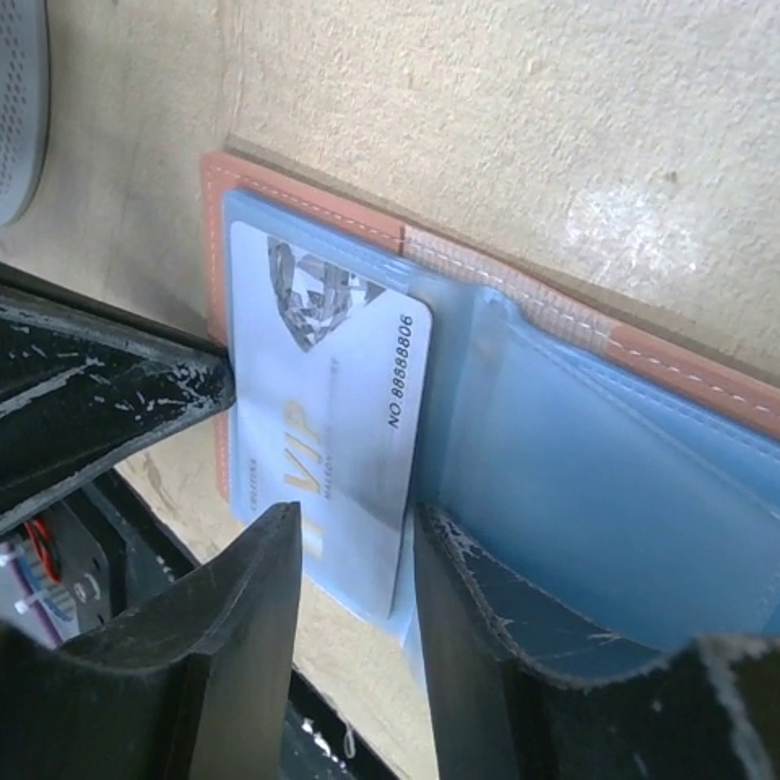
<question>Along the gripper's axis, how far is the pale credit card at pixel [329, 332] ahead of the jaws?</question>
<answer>2.7 cm.</answer>
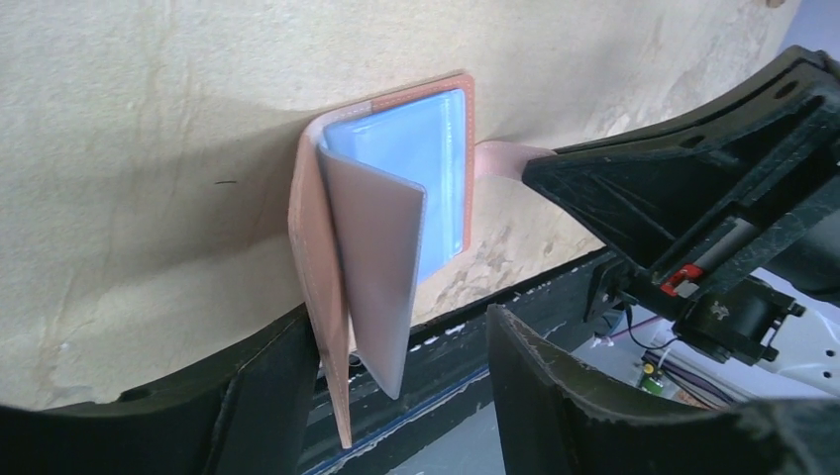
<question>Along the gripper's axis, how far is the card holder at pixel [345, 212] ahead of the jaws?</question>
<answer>1.9 cm.</answer>
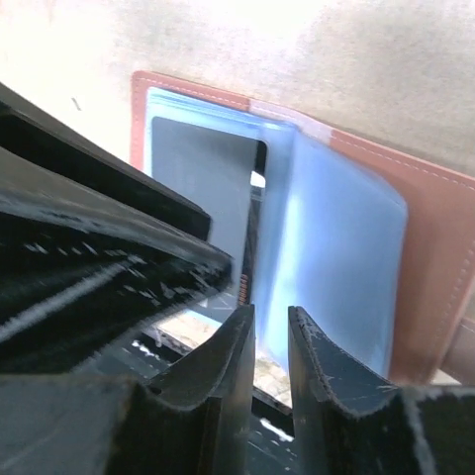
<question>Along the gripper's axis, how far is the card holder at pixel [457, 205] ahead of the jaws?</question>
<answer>1.3 cm.</answer>
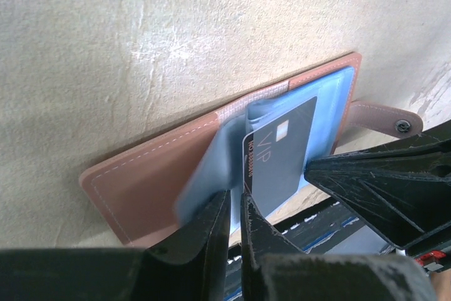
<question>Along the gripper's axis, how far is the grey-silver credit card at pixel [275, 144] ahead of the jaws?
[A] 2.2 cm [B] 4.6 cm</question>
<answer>[A] 2.2 cm</answer>
